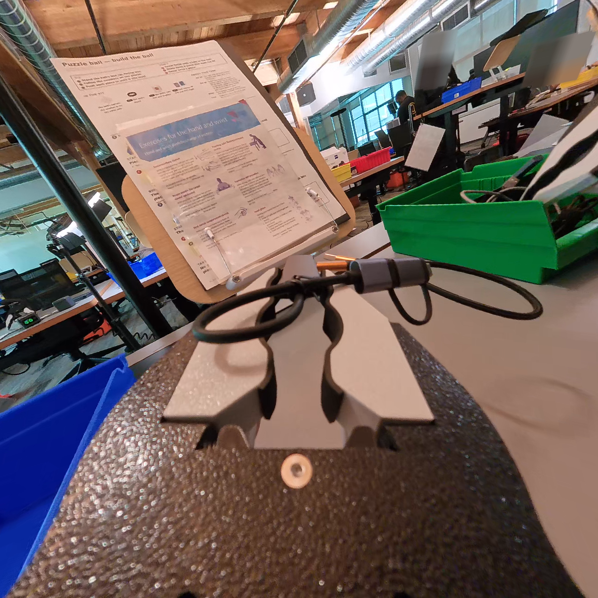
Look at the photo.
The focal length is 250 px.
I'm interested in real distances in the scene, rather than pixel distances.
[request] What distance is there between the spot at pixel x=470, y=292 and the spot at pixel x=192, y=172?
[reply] roughly 44.1 cm
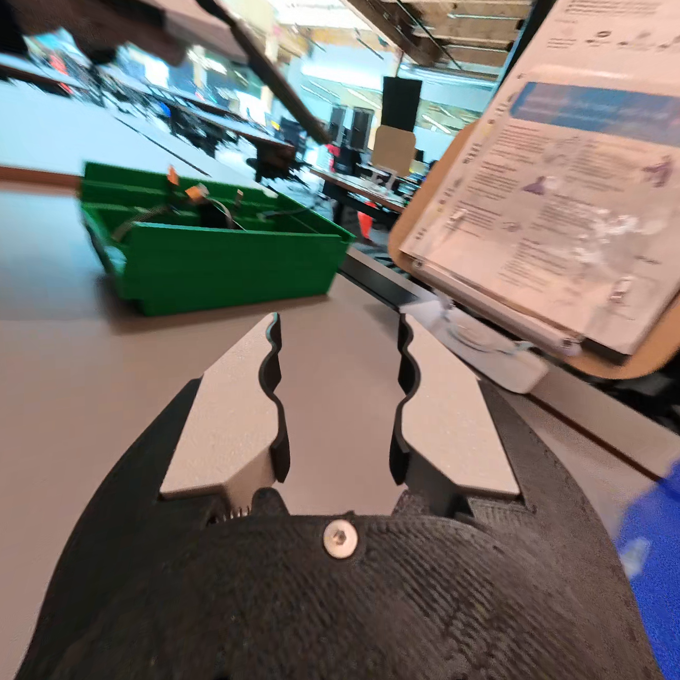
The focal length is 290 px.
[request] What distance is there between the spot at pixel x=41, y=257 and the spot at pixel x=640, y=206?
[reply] roughly 67.5 cm
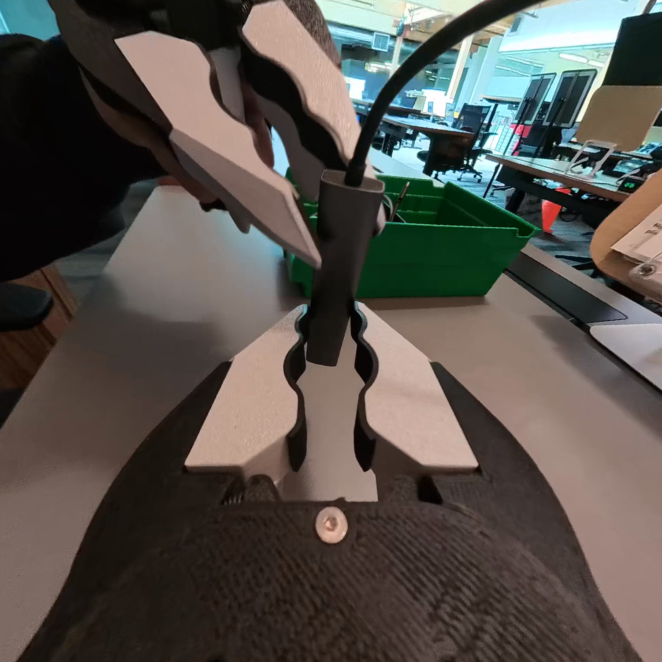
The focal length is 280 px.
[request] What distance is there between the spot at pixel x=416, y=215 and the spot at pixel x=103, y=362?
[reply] roughly 49.1 cm
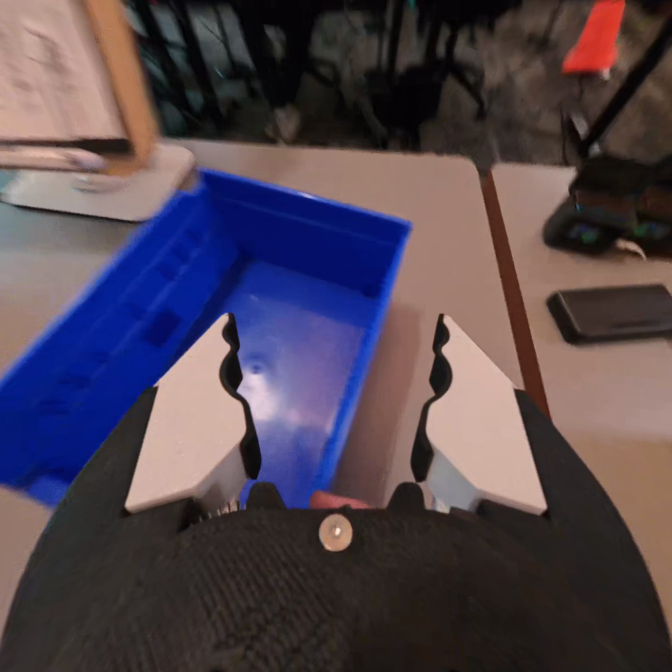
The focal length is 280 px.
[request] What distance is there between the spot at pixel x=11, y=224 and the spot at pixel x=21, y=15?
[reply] roughly 25.8 cm
